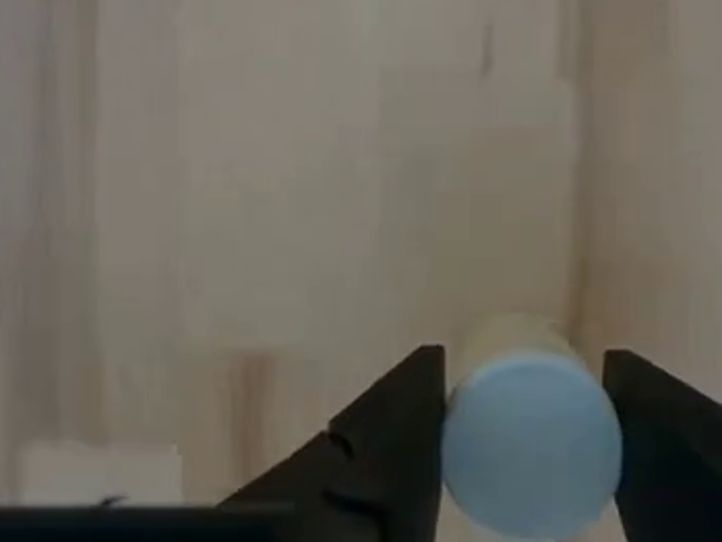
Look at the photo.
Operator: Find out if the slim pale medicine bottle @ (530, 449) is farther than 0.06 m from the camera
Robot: yes
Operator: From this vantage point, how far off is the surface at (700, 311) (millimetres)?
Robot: 150 mm
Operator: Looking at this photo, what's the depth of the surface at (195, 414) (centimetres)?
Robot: 17.5 cm
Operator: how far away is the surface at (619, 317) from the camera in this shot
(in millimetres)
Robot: 154 mm
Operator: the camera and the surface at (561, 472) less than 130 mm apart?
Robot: yes
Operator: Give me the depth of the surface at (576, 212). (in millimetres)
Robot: 154 mm
